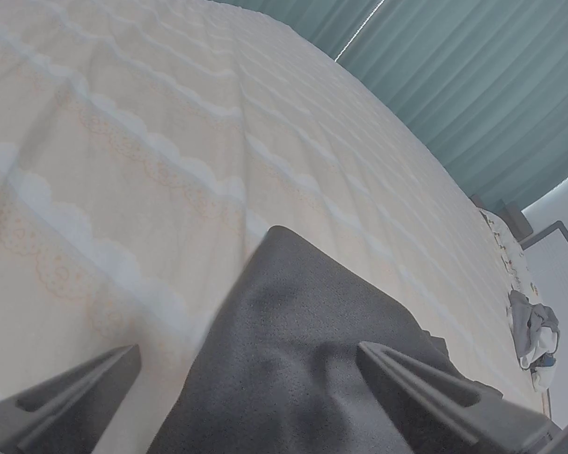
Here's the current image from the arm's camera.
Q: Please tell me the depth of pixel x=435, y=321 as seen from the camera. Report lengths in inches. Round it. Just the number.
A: 9
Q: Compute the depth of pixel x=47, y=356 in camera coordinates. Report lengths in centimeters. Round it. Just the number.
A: 5
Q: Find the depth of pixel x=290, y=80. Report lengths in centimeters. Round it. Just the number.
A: 36
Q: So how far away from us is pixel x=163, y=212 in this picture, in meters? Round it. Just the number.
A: 0.11
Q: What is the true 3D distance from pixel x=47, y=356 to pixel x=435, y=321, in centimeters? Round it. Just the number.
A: 31
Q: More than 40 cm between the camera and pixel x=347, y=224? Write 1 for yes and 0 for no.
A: 0
